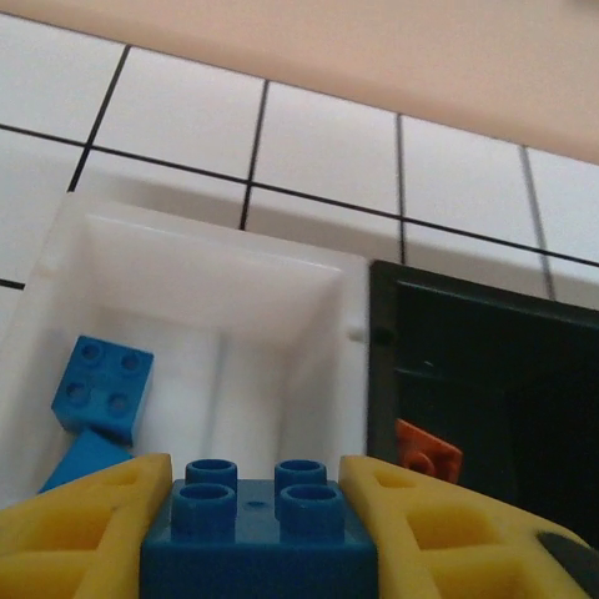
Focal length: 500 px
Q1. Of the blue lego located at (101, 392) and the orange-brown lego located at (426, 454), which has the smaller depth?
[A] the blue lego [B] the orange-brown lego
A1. [A]

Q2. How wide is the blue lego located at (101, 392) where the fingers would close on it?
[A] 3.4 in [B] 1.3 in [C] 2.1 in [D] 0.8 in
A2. [B]

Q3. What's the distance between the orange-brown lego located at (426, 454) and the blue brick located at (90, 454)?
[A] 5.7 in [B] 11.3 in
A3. [A]

